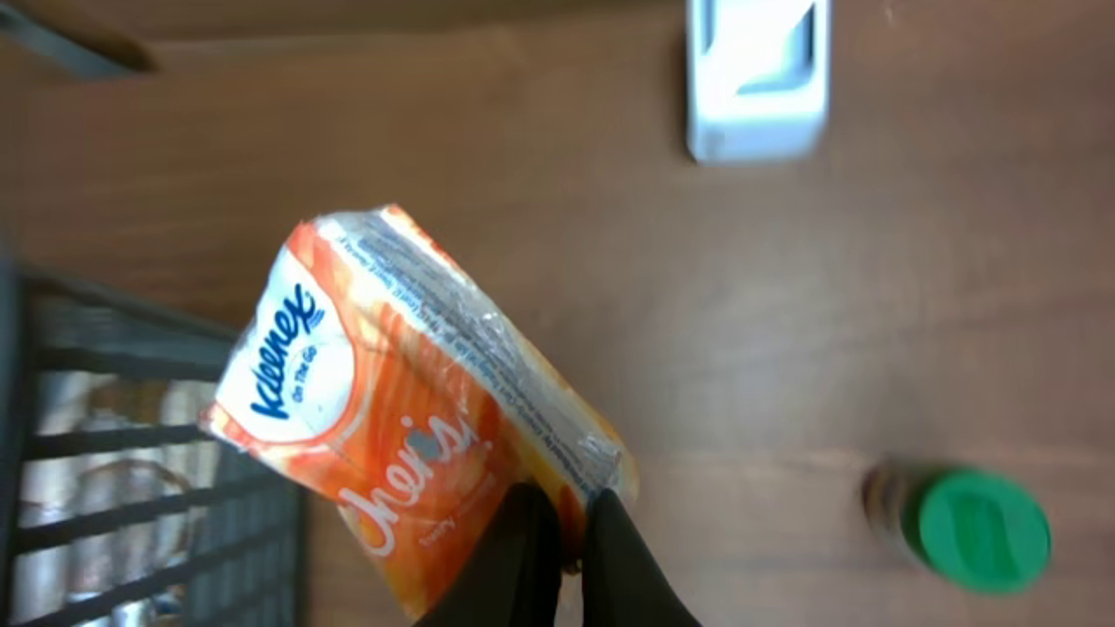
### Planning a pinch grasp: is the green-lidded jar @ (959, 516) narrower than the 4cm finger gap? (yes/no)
no

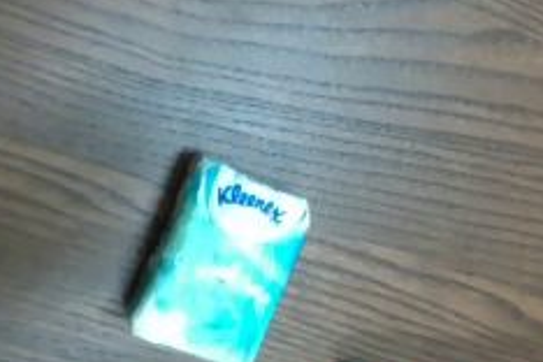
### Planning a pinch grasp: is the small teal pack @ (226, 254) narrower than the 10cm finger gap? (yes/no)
yes

